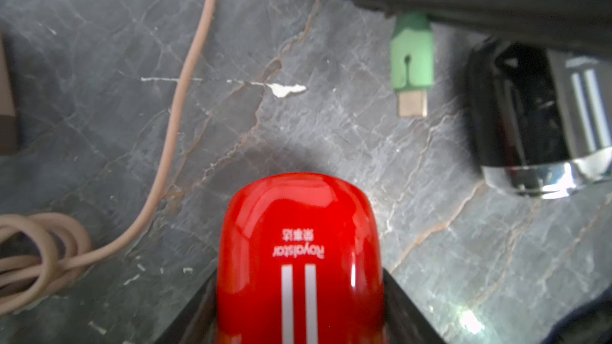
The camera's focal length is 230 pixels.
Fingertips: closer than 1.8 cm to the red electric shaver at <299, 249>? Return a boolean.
false
